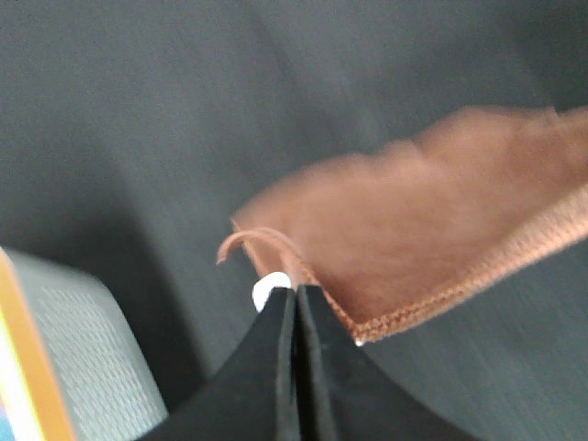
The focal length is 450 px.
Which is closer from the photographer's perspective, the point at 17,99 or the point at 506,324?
the point at 506,324

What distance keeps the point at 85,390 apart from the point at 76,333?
0.040 metres

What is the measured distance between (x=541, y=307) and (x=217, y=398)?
392 mm

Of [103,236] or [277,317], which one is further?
[103,236]

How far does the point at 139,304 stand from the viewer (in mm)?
416

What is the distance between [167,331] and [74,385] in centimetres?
15.3

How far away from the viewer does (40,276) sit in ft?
0.936

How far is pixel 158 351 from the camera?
15.89 inches

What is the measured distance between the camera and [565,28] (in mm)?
461

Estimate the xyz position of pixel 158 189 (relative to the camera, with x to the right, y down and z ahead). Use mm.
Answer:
(-132, -10, 448)

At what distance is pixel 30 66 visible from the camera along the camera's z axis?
0.505 metres

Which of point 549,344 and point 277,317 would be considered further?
point 549,344

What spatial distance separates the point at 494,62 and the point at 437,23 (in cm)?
7.2

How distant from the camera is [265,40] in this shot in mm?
489

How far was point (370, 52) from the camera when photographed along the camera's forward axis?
1.553 feet

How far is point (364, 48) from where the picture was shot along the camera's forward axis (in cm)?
47.5

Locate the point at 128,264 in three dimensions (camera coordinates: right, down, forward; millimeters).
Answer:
(-154, 60, 428)

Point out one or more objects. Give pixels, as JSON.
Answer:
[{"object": "towel", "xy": [414, 240]}]
